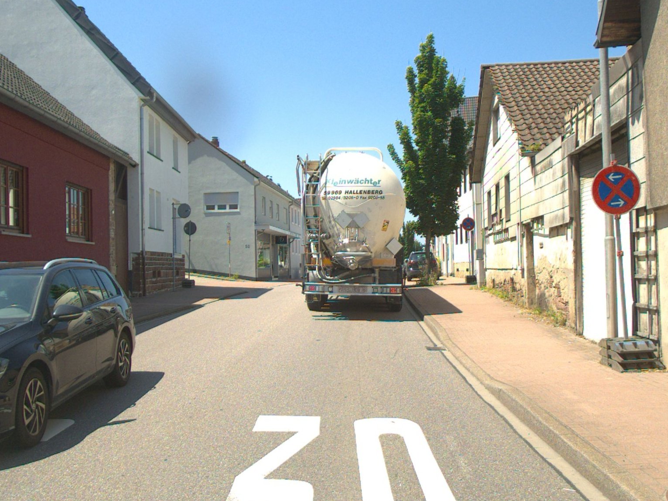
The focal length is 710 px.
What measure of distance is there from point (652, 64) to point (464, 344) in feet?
17.0

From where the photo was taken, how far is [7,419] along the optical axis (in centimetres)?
547

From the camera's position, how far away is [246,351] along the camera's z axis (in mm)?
10999

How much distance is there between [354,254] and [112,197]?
10186 mm

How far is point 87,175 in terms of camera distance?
2005cm

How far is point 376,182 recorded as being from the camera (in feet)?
52.7

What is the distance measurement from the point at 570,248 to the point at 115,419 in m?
9.07

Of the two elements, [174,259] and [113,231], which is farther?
[174,259]

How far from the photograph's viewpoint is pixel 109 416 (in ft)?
22.3

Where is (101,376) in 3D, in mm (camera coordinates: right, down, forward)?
(-2422, 1250, 7342)

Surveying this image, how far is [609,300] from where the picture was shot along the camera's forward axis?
11120 millimetres

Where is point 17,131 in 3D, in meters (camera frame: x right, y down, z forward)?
(-6.94, -2.48, 15.42)

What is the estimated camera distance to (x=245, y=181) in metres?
48.0

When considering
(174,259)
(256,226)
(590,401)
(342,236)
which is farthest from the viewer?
(256,226)

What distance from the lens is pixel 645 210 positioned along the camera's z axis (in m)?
9.00

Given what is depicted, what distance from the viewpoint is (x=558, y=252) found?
45.6 ft

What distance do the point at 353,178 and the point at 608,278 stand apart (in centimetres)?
653

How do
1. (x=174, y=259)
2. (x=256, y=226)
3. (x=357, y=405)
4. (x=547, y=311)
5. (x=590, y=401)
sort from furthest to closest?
1. (x=256, y=226)
2. (x=174, y=259)
3. (x=547, y=311)
4. (x=357, y=405)
5. (x=590, y=401)

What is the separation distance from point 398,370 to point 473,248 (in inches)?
1175

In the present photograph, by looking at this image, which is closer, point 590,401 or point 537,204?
point 590,401

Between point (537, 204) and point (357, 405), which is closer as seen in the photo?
point (357, 405)

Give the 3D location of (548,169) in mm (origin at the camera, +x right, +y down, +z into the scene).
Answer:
(4332, -1559, 14297)

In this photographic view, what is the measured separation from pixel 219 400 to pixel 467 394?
2.70 meters
